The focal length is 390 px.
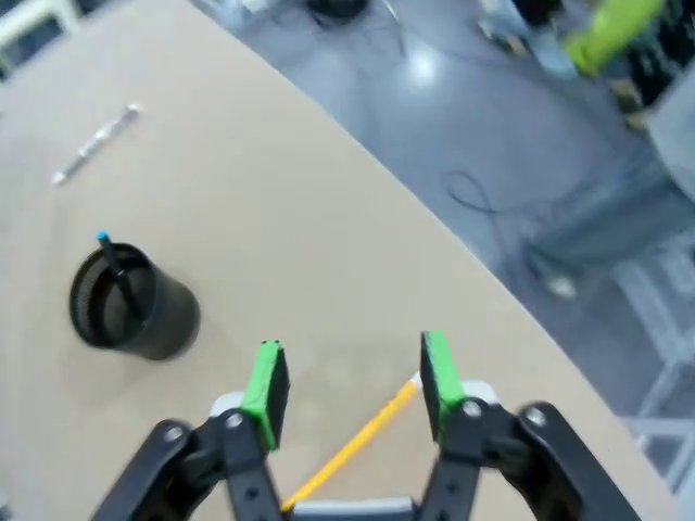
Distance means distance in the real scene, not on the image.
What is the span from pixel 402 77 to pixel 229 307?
4.679 feet

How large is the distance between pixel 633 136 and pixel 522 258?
1038 mm

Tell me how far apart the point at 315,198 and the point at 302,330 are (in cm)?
13.1

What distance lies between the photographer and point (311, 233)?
37.3 cm

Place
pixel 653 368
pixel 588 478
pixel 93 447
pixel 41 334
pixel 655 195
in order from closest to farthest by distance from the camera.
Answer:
1. pixel 588 478
2. pixel 93 447
3. pixel 41 334
4. pixel 655 195
5. pixel 653 368

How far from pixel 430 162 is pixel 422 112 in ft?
0.77

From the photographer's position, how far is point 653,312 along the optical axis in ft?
4.06

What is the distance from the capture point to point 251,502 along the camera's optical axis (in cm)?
7.3

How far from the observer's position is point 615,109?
1538 millimetres

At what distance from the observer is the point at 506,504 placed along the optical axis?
0.30m

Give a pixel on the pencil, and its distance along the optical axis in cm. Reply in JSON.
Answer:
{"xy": [358, 437], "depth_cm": 31.6}

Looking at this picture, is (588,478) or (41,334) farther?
(41,334)

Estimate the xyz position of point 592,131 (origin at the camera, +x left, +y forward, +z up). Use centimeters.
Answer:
(-111.0, 147.7, 62.6)

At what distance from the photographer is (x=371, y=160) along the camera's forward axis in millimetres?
401

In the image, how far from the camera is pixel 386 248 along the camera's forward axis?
37.3cm

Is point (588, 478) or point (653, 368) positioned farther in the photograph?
point (653, 368)

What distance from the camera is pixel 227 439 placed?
0.09 meters

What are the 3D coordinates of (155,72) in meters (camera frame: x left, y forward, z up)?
(0.257, 0.436, 0.263)
